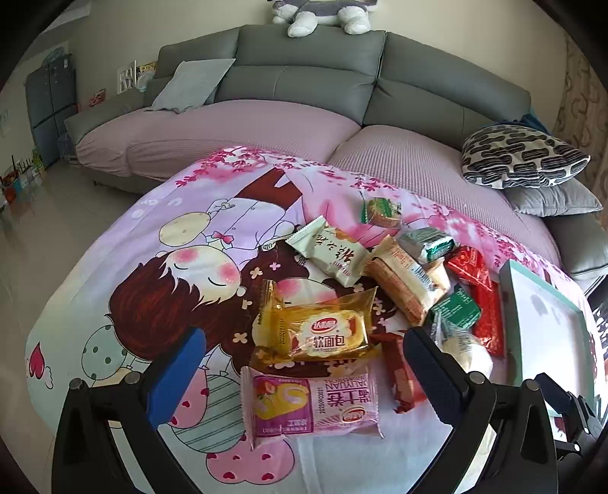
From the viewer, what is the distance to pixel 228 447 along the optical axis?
0.132 metres

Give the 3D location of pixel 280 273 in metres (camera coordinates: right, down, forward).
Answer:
(-0.025, 0.013, 0.253)

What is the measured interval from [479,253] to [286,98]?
3.205 feet

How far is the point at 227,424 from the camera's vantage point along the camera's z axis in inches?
5.70

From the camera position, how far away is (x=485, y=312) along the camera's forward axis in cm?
22.2

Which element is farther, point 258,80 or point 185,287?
point 258,80

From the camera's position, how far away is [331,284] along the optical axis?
250mm

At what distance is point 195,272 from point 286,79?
1.013 m

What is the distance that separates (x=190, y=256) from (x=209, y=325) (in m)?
0.086

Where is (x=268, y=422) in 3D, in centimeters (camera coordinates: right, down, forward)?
(-2.3, 10.7, 12.7)

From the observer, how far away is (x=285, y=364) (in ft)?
0.616

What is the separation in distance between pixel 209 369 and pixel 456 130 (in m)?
1.069

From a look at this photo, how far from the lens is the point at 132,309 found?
189 mm

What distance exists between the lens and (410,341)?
0.097 metres

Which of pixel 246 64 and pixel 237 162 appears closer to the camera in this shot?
pixel 237 162

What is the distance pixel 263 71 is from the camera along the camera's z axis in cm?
83.3

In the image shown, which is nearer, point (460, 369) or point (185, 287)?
point (460, 369)

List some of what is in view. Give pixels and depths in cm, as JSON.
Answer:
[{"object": "pink roll packet", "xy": [312, 404], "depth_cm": 13.6}, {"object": "pink cartoon-printed cloth", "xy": [160, 273], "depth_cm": 22.3}, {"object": "yellow bread packet", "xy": [323, 334], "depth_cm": 17.0}]
